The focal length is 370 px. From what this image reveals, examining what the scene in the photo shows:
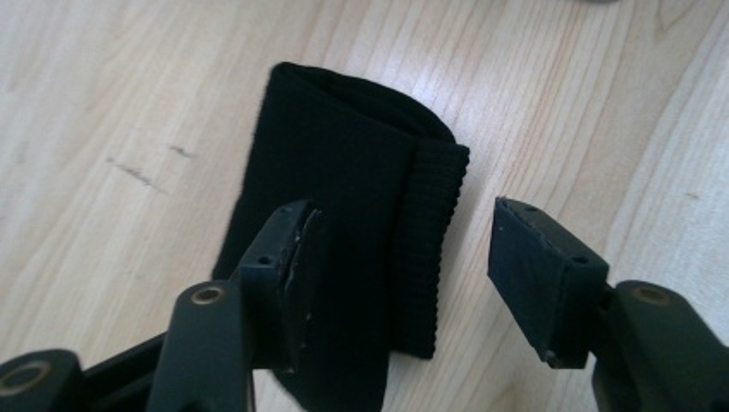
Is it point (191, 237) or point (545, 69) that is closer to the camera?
point (545, 69)

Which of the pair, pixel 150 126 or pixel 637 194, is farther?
pixel 150 126

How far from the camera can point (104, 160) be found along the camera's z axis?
0.19 meters

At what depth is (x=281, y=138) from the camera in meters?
0.13

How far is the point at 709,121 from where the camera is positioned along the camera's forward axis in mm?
129

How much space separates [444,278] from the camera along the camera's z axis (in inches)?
5.75

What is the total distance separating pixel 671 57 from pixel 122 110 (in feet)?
0.78

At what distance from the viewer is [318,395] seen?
13.3cm

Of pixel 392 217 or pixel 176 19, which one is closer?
pixel 392 217

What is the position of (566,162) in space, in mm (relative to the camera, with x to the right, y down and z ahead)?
(75, -16, 139)

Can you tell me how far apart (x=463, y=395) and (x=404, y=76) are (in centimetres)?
12.9

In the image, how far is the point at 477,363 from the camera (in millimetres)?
141

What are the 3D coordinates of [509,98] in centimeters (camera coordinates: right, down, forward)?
(5.6, -4.2, 14.5)

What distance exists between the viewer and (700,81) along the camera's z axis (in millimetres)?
131

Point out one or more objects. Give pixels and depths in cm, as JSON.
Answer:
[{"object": "black folded cloth", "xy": [344, 206], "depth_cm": 12.2}]

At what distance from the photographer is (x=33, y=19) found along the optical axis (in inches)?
8.09

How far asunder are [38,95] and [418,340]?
0.23 meters

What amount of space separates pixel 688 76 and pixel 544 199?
6.5cm
